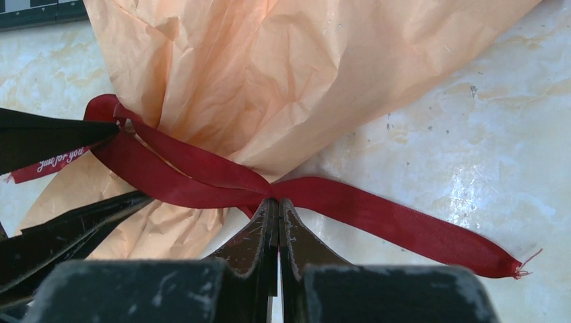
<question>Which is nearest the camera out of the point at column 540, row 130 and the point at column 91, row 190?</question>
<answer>the point at column 540, row 130</answer>
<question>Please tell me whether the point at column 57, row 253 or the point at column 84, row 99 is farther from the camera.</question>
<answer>the point at column 84, row 99</answer>
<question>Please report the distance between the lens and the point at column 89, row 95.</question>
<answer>274mm</answer>
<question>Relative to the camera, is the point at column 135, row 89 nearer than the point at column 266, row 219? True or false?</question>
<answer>false</answer>
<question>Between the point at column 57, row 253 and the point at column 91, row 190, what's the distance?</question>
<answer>98mm</answer>
